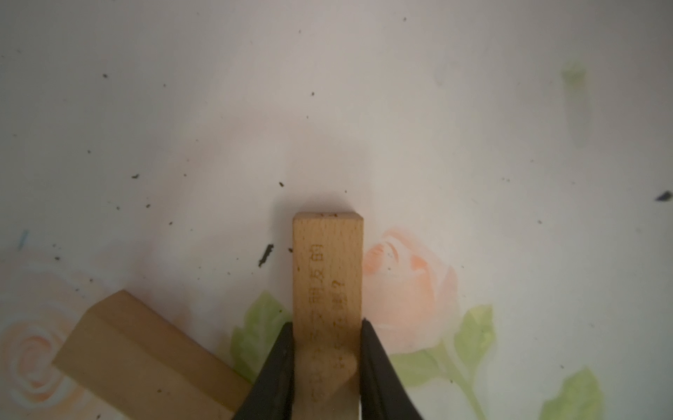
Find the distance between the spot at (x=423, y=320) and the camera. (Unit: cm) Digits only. 10.0
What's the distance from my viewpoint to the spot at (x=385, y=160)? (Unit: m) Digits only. 0.093
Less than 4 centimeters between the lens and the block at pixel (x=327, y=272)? no
